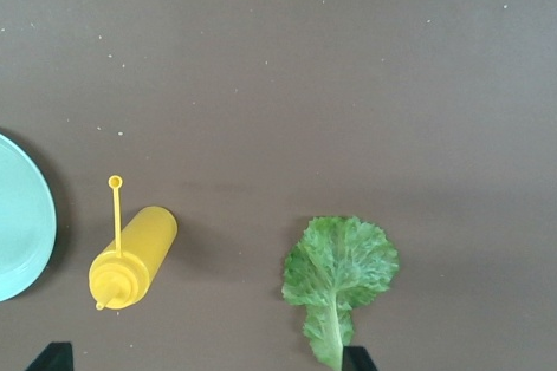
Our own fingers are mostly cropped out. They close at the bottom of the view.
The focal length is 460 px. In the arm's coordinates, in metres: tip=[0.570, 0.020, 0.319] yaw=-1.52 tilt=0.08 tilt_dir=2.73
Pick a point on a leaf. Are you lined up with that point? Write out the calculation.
Leaf: at (337, 272)
Where the gripper would land: (239, 189)
Gap right in the picture: about 0.101 m
Gap up in the picture: about -0.084 m
Picture right, in the arm's axes = (cos(yaw), sin(yaw)) = (cos(-1.52), sin(-1.52)) = (0.051, -0.999)
Picture up, in the arm's axes = (-sin(yaw), cos(yaw)) = (0.999, 0.051)
Move = gap right * picture right + gap up * picture up = 0.101 * (0.051, -0.999) + (-0.084) * (0.999, 0.051) = (-0.079, -0.105) m
Goal = tip + move = (0.570, 0.020) + (-0.079, -0.105) = (0.491, -0.085) m
Length of the move = sqrt((-0.079)^2 + (-0.105)^2) = 0.131 m
Lined up (within 0.02 m)? 0.131 >= 0.02, so no
